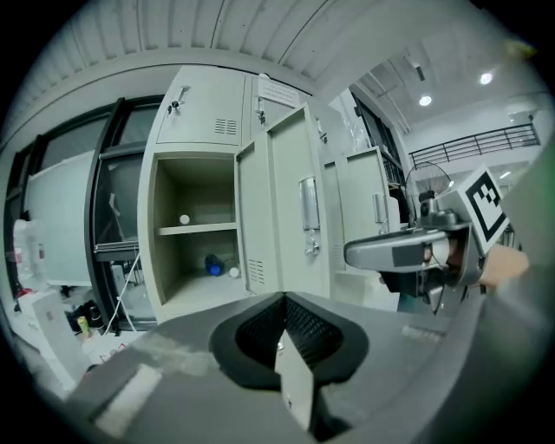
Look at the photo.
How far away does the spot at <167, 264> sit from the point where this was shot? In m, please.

0.366

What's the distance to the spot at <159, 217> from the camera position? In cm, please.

32.4

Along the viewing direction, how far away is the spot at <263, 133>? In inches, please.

10.5

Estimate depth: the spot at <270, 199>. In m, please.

0.266

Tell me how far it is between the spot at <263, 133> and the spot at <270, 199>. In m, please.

0.163

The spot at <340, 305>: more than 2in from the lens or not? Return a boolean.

True

